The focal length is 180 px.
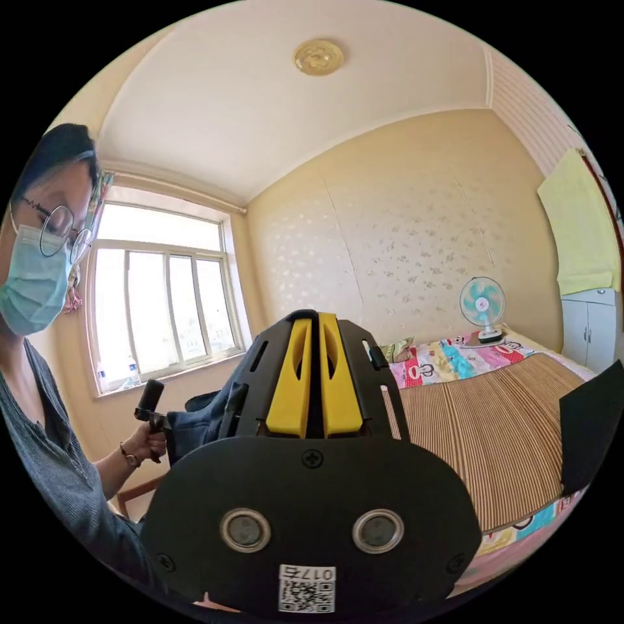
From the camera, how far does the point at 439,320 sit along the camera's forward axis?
1.43m

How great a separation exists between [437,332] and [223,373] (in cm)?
222.1

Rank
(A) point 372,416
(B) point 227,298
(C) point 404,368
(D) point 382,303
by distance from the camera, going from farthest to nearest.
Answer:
(B) point 227,298 → (D) point 382,303 → (C) point 404,368 → (A) point 372,416

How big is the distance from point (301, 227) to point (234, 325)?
1.53 m

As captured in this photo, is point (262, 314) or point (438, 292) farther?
point (262, 314)

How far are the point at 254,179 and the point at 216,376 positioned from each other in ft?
8.56

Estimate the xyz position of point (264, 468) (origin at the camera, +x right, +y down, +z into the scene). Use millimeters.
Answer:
(-13, 43, 41)

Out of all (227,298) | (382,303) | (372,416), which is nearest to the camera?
(372,416)

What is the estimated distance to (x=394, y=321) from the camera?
1.65 m

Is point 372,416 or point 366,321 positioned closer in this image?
point 372,416

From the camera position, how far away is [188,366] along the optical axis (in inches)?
62.45

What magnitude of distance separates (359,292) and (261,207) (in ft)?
6.42

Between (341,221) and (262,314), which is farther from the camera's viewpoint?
(262,314)

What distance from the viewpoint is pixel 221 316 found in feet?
7.24

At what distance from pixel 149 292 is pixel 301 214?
194.9 centimetres

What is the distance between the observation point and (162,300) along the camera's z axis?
1.53 meters

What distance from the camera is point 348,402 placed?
0.07 m

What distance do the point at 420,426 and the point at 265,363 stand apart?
790 millimetres

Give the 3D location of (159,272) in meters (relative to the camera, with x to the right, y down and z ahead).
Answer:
(-1.653, -0.496, 1.539)

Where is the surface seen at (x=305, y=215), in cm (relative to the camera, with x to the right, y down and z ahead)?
(-6.4, -125.8, 202.7)

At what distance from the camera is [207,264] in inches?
85.94

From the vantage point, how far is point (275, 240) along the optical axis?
2300 millimetres

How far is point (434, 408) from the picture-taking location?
25.17 inches
